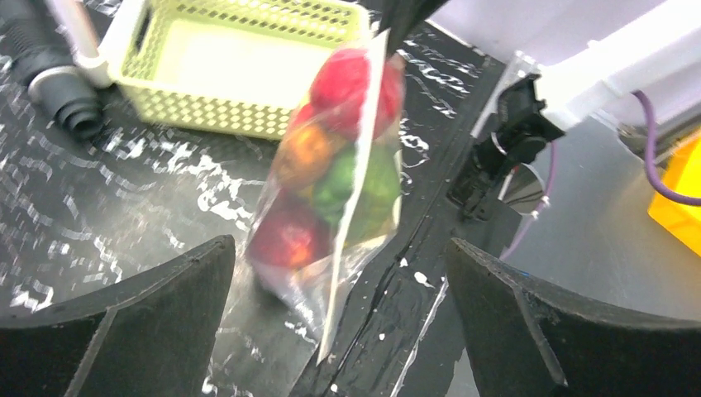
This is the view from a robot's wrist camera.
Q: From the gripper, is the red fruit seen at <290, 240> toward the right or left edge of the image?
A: left
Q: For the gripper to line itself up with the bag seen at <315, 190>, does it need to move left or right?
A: left
